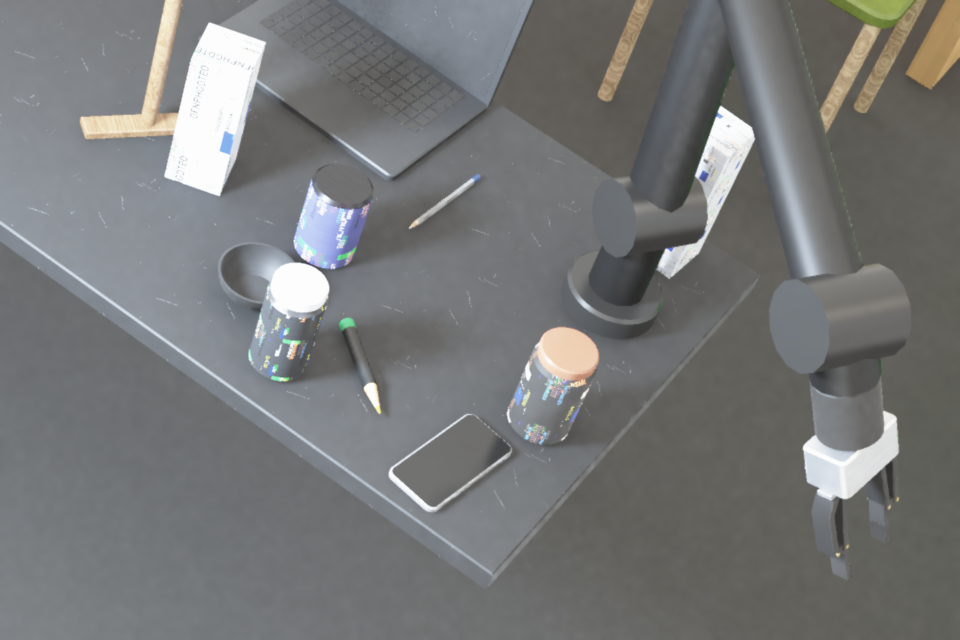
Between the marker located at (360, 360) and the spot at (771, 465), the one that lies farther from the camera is the spot at (771, 465).
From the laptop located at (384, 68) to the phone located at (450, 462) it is 0.65m.
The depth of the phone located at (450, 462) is 2.37m.
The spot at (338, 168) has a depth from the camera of 2.49m.
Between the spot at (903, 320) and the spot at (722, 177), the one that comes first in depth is the spot at (903, 320).
